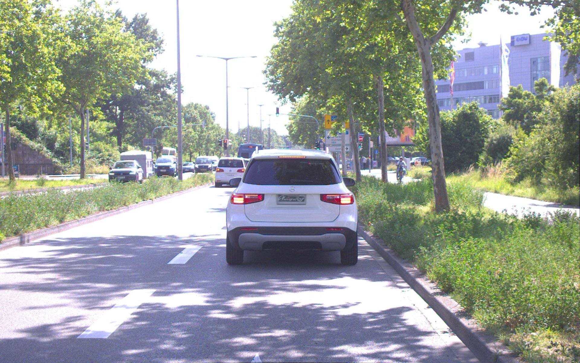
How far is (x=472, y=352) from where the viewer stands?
809 centimetres

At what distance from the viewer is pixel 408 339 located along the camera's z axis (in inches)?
342

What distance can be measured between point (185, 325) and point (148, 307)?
119 cm

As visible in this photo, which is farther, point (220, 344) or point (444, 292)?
point (444, 292)

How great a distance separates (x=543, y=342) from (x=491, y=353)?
1.37 feet

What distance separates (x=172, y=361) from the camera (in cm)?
778

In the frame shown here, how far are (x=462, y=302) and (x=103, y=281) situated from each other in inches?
189

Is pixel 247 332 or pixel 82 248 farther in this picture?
pixel 82 248

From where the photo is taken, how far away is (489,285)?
9.29 m

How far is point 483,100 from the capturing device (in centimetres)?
6987

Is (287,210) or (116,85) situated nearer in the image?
(287,210)

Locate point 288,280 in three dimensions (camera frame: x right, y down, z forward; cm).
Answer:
(1, 126, 1288)

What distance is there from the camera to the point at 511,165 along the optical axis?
4906 cm

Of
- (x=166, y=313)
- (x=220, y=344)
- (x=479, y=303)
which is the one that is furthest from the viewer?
(x=166, y=313)

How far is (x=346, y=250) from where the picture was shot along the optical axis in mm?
13640

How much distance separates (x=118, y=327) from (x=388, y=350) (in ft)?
8.39

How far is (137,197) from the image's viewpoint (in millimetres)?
30095

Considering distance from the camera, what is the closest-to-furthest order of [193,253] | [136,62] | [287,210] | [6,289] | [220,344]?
[220,344], [6,289], [287,210], [193,253], [136,62]

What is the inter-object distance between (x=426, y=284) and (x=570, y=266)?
1.95 m

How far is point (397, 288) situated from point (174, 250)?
19.2 feet

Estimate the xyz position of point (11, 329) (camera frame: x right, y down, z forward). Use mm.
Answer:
(-2443, 1329, 9125)

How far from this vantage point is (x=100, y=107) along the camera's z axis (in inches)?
2995

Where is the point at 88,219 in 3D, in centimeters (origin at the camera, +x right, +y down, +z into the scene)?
(-442, 92, 2285)
